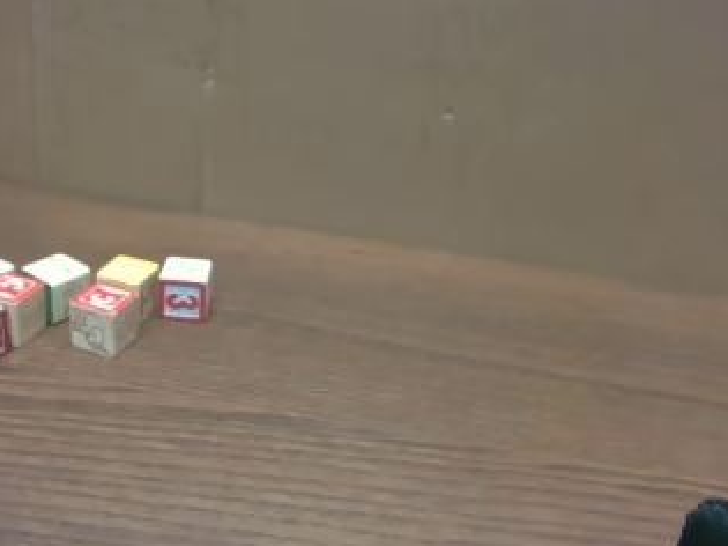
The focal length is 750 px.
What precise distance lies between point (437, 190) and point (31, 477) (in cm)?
38.2

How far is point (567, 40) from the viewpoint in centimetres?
55.4

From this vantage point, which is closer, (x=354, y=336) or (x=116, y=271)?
(x=116, y=271)

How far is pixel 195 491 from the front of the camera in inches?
13.61

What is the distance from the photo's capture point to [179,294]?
468 millimetres

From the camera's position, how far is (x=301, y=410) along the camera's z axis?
0.413m

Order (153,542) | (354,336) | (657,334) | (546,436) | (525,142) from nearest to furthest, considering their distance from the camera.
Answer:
(153,542) → (546,436) → (354,336) → (657,334) → (525,142)

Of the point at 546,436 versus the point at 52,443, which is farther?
the point at 546,436

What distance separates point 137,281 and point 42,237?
152mm

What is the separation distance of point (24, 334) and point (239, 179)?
24.4 cm

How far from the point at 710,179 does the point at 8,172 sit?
58.2cm

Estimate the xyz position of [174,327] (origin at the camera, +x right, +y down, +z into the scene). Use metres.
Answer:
(-0.120, 0.034, 0.470)

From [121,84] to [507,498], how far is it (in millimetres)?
437

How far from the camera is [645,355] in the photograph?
52.0 centimetres

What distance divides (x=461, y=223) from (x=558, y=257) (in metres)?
0.085

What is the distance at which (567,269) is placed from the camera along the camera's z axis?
0.631 m

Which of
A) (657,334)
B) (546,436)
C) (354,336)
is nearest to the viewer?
(546,436)

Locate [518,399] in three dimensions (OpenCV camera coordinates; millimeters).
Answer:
(91, 75, 452)

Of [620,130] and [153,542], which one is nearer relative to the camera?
[153,542]

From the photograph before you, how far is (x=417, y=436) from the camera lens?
406 mm

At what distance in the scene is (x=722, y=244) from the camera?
0.612 meters

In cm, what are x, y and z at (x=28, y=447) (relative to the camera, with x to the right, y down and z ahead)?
(-16.3, 8.5, 35.6)

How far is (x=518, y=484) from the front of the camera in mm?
384
